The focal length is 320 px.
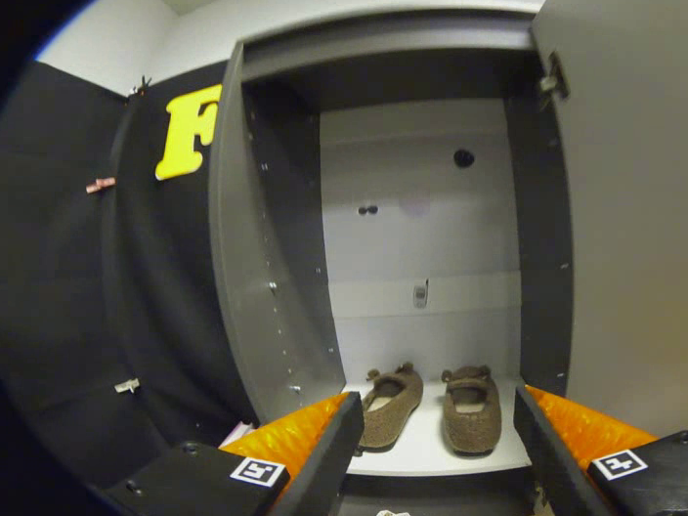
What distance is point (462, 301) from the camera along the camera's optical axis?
1.737 feet

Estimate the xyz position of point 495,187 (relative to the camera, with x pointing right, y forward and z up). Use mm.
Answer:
(253, 490, 142)

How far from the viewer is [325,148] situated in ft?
1.872

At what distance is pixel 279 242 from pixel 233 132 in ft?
0.567

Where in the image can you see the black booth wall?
(88, 285)

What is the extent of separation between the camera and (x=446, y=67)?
1.037 feet

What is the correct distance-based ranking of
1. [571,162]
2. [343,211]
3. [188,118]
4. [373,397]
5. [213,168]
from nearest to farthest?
[571,162]
[213,168]
[373,397]
[343,211]
[188,118]

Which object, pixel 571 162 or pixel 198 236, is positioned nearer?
pixel 571 162

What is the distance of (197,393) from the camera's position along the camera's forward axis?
2.753 feet

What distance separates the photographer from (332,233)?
58.3cm

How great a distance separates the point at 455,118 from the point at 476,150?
79mm

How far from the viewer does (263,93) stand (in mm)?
354

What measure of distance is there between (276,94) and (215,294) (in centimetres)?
59.9

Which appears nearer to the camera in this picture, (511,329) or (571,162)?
(571,162)

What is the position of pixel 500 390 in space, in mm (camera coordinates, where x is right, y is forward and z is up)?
(251, 455, -265)

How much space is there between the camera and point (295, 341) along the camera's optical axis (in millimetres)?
431

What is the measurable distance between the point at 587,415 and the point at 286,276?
0.394 meters

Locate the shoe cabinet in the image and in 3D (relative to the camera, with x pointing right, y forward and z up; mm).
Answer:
[419,217], at (128, 536, 81)

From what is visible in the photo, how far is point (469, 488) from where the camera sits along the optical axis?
0.992 feet
